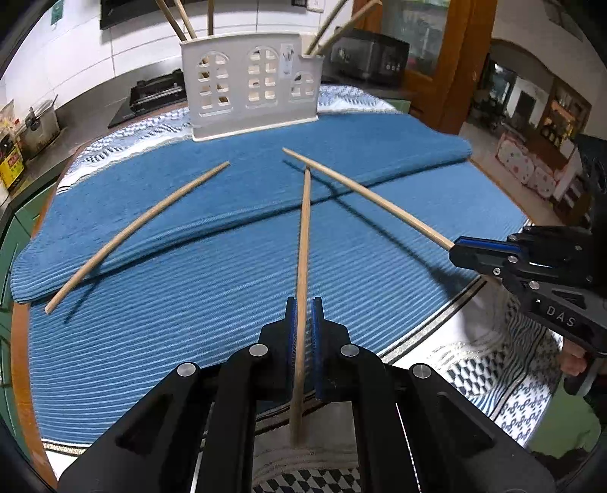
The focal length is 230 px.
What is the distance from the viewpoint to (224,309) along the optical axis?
14.6 centimetres

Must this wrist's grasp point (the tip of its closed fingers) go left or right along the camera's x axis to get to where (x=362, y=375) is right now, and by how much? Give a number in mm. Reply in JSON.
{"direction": "right", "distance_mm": 19}

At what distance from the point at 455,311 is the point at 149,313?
0.23 meters

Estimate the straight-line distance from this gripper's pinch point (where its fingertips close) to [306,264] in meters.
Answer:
0.04

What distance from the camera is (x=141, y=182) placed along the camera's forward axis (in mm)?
212

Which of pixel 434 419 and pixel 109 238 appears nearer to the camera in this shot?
pixel 434 419

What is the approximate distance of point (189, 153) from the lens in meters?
0.25

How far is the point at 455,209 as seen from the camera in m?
0.24

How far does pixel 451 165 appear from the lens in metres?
0.30

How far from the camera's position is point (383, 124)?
0.35 meters

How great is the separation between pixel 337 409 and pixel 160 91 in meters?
0.89

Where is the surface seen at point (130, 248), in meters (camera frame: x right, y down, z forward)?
(-0.141, 0.002, 0.150)

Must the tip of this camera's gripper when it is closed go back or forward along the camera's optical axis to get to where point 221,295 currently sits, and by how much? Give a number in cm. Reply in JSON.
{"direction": "forward", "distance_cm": 2.1}

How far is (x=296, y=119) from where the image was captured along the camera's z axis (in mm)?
313

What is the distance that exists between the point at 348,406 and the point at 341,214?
157mm

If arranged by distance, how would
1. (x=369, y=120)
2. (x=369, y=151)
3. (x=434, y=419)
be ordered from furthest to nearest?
(x=369, y=120), (x=369, y=151), (x=434, y=419)

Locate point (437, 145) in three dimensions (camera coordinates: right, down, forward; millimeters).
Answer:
(214, -162, 310)

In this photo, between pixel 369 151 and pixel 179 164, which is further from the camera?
pixel 369 151

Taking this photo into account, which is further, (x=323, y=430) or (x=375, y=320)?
(x=375, y=320)

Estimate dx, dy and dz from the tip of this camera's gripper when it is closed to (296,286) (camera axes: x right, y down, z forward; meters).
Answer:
(-0.006, -0.006, 0.030)

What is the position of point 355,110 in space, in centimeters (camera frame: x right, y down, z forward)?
(9.4, -25.5, 38.2)

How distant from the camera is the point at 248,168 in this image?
0.23 m

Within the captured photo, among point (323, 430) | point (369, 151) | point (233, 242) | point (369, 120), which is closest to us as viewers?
point (323, 430)

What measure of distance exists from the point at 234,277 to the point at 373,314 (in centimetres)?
10.1

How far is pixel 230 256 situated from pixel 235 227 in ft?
0.10

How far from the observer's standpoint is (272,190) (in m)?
0.21

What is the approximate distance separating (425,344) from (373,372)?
0.10 meters
